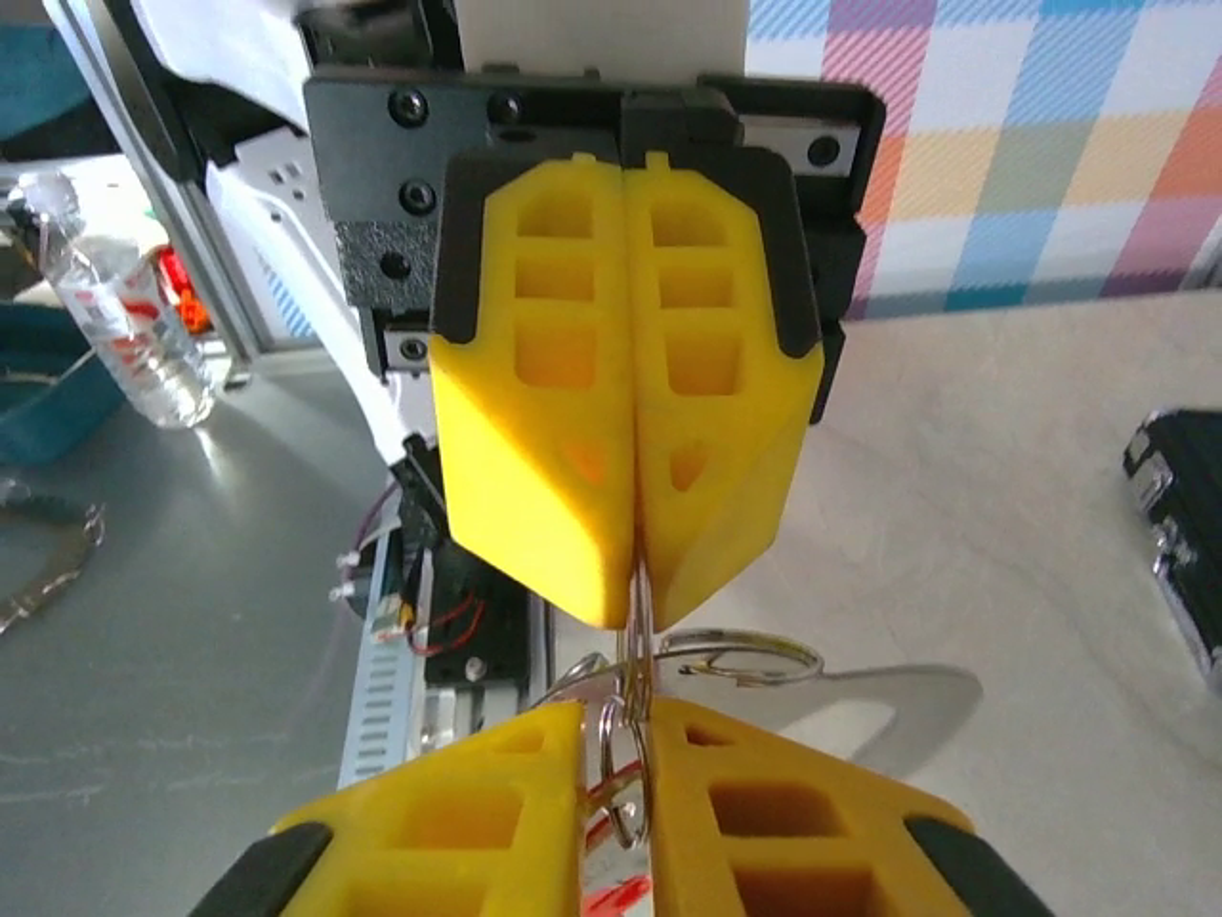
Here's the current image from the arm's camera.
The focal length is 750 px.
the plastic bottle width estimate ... 7.3cm
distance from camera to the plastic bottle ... 58.4cm
